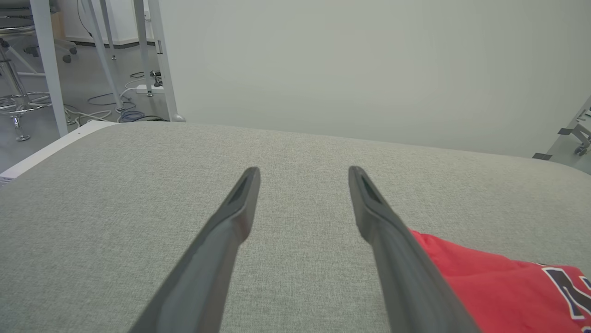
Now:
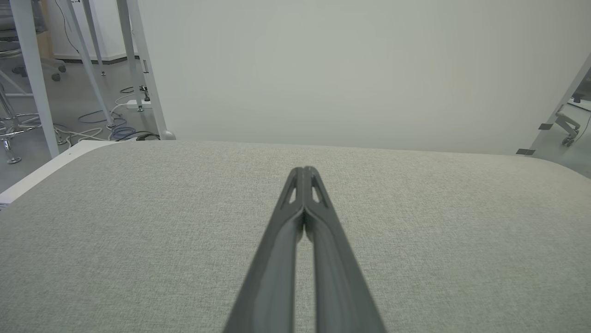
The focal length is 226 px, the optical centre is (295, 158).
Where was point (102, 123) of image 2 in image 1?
[111, 106]
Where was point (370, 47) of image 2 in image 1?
[392, 38]
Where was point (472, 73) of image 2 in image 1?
[495, 72]
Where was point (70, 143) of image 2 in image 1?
[79, 124]
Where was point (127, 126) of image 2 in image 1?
[136, 110]
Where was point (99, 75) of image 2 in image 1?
[110, 58]
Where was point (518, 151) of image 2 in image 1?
[534, 155]
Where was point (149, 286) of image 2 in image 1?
[163, 266]
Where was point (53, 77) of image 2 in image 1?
[64, 58]
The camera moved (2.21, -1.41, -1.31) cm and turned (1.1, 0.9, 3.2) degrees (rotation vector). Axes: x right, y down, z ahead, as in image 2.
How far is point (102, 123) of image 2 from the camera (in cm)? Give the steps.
Same point in image 1: (111, 106)
Lens distortion: small
With the camera's turn undone = (111, 106) rotated by (-1.1, -0.9, -3.2) degrees = (103, 120)
Parallax in y = 120 − 123 = -3 px, too small to triangulate
Depth by eye ≈ 129.3 cm
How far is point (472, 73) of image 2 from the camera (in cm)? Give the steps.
Same point in image 1: (495, 72)
Lens distortion: too large to triangulate
Depth by eye ≈ 59.2 cm
